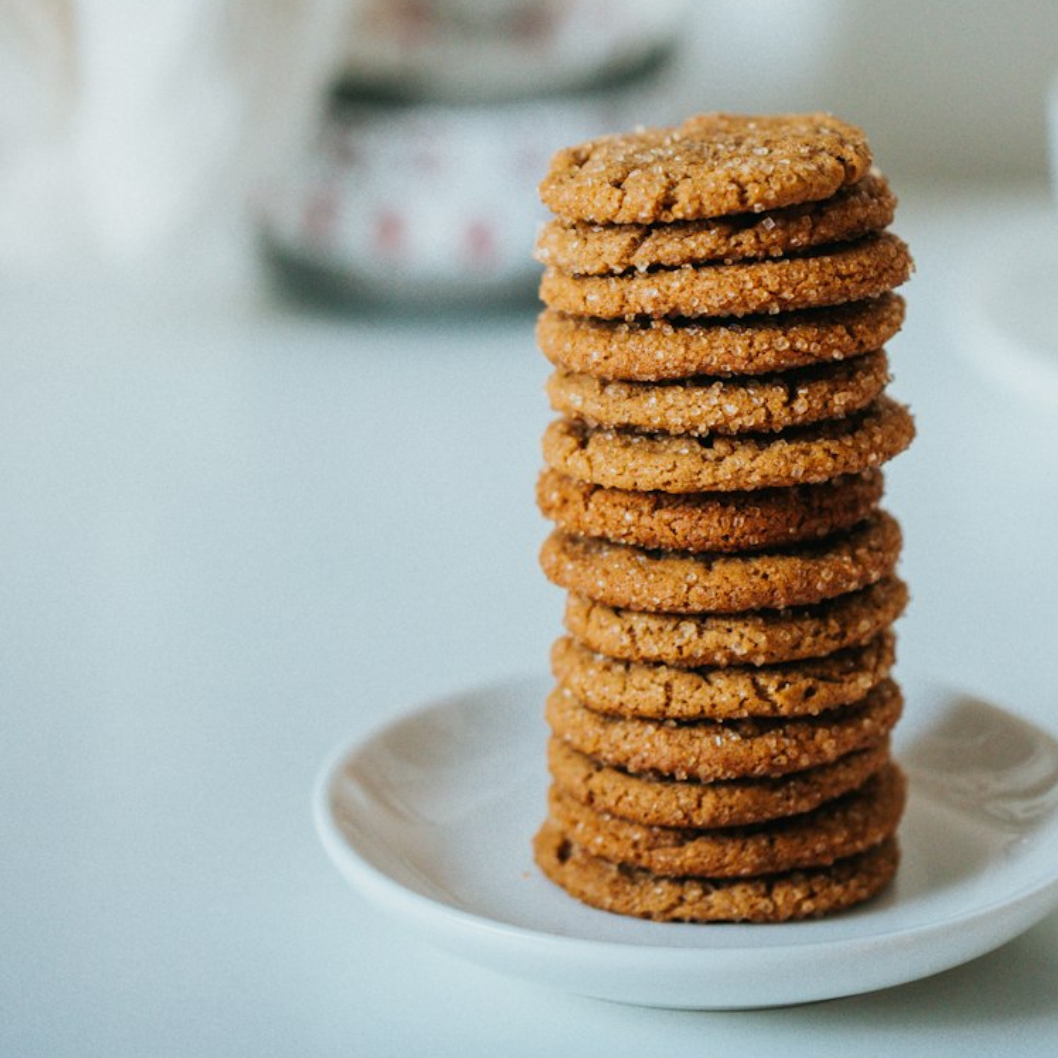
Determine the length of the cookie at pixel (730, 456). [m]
~0.063 m

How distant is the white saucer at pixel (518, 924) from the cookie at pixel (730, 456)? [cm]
~9.2 cm

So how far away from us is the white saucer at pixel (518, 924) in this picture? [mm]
~584 mm

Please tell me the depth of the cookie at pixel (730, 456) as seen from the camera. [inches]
~22.7 in

